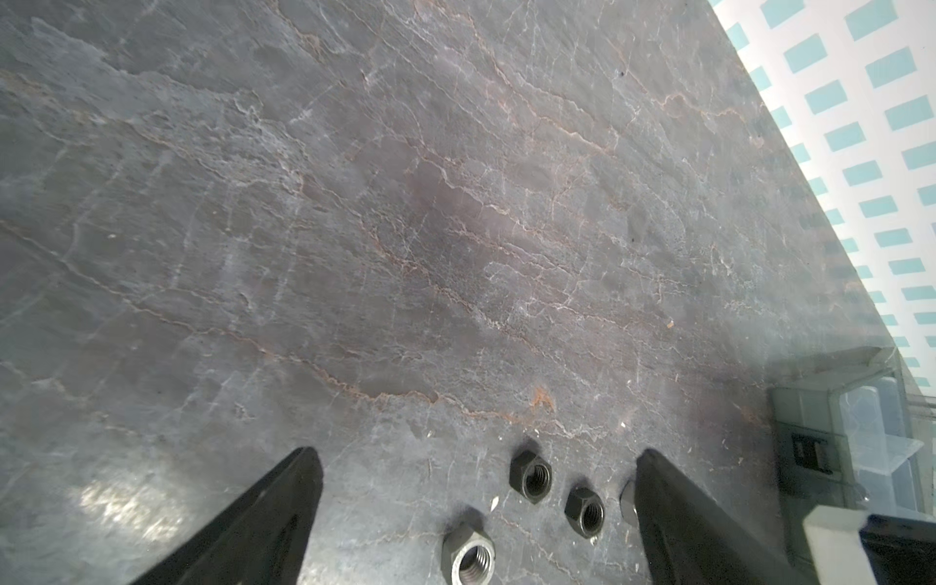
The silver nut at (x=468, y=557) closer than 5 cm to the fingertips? no
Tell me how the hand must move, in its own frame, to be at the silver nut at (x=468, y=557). 0.2 cm to the left / 10.2 cm down / 2.8 cm forward
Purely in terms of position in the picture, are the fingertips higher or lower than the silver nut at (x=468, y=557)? higher
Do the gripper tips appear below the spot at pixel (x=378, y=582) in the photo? no
